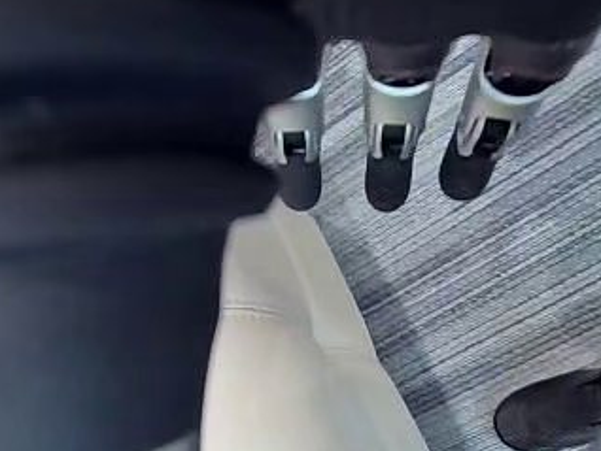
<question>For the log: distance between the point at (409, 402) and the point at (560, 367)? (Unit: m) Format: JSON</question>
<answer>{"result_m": 0.158}</answer>
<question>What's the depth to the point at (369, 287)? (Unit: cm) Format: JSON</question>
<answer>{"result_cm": 66.9}</answer>
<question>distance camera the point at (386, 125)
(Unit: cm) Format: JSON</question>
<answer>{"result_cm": 17.1}</answer>
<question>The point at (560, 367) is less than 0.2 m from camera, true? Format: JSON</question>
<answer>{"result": false}</answer>
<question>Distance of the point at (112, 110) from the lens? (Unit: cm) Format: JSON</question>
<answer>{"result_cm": 4.9}</answer>
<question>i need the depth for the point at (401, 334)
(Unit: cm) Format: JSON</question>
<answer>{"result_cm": 63.4}</answer>
